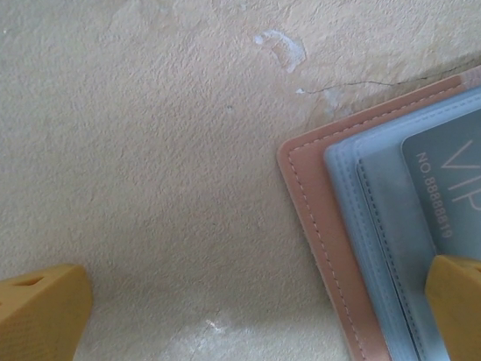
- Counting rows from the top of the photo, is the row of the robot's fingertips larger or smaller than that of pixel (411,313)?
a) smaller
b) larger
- a) smaller
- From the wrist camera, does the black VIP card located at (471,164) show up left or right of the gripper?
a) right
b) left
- a) right
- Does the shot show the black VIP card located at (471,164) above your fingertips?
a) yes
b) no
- a) yes
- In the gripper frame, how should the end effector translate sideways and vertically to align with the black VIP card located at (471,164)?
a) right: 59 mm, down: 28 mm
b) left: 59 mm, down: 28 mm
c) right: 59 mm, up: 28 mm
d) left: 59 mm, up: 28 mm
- c) right: 59 mm, up: 28 mm
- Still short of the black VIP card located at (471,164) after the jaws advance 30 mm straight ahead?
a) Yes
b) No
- b) No
